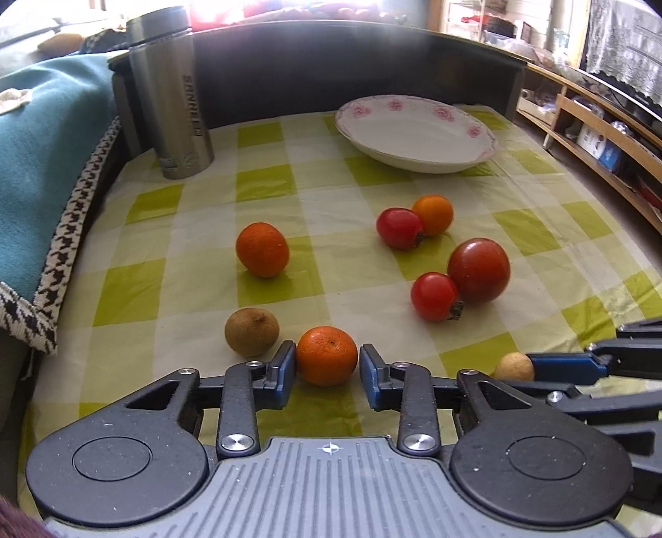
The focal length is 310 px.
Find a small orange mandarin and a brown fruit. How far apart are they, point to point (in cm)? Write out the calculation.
Small orange mandarin: at (327, 355), depth ≈ 13.5 cm
Brown fruit: at (251, 332), depth ≈ 15.3 cm
Difference across the image ≈ 3.9 cm
Depth difference = 15.3 − 13.5 = 1.8 cm
Distance = √(difference across the image² + depth difference²) = √(3.9² + 1.8²) = 4.3 cm
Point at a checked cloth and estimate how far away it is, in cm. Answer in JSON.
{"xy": [265, 186], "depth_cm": 27.3}
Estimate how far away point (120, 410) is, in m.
0.06
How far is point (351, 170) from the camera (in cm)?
29.2
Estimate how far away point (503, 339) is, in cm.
17.4
